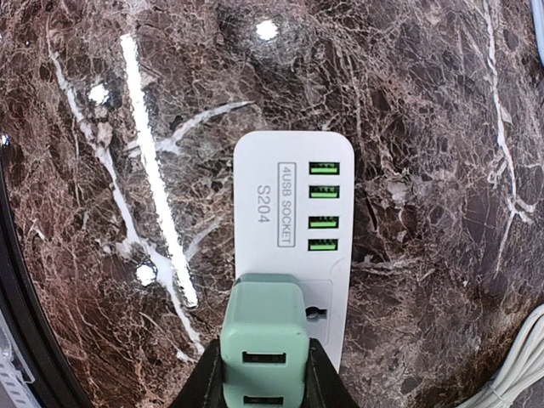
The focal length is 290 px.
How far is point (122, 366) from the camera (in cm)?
16.1
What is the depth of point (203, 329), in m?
0.155
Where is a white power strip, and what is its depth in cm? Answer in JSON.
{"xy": [293, 176], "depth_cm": 11.4}
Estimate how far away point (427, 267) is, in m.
0.147
